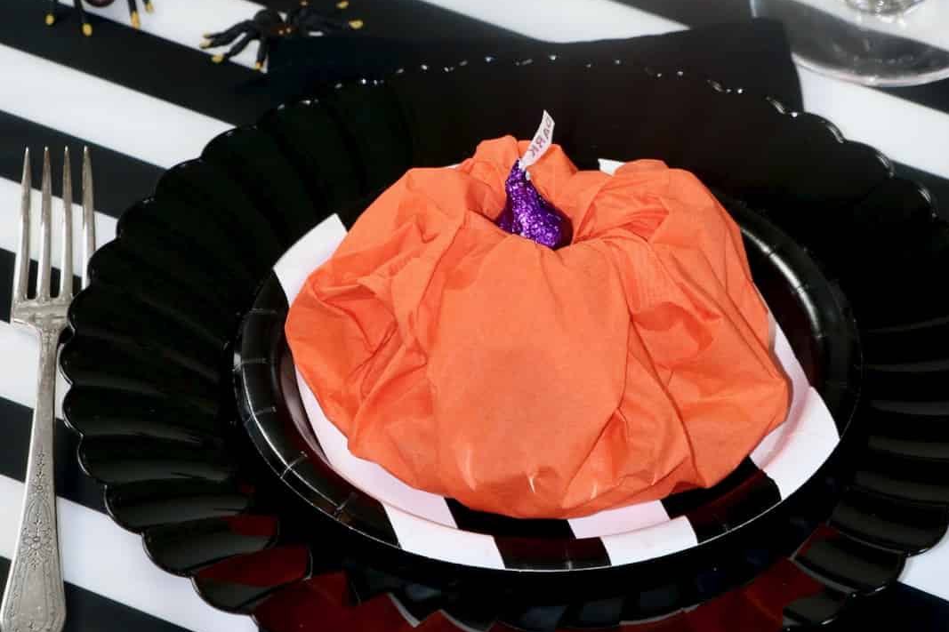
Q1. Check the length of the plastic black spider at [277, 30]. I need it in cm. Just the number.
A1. 5.3

